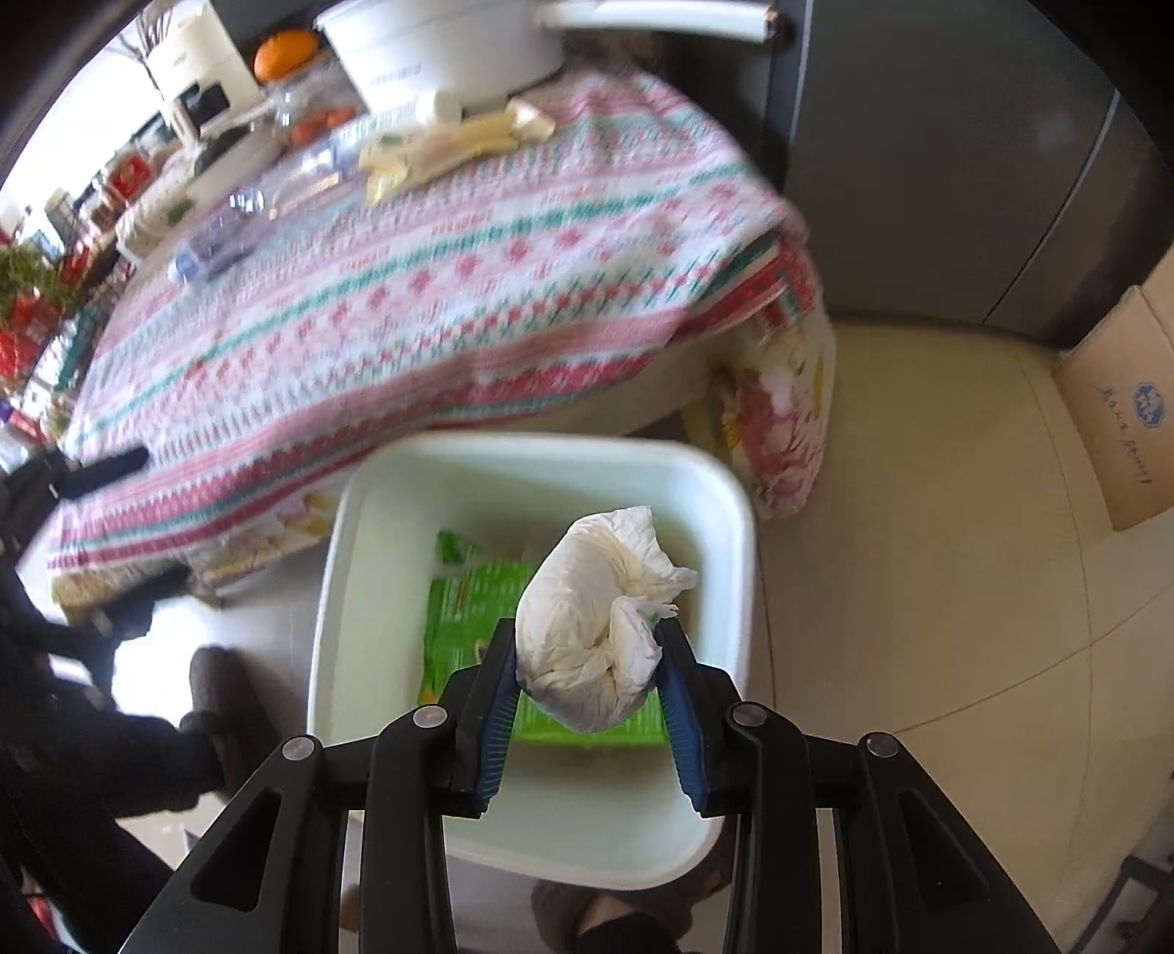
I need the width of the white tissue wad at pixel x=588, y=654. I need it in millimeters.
37
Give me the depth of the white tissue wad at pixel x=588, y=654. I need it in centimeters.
11.5
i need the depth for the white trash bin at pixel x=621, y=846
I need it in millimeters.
193
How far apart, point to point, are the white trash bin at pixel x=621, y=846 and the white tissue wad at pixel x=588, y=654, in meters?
0.160
